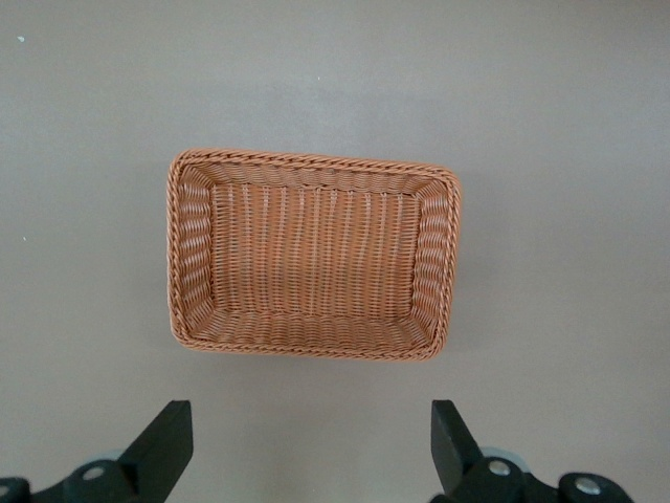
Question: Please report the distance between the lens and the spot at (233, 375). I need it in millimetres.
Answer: 563 mm

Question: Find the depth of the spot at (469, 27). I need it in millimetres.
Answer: 500 mm

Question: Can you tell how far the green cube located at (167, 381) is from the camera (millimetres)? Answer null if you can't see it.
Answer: null

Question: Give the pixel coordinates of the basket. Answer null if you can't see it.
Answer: (315, 253)

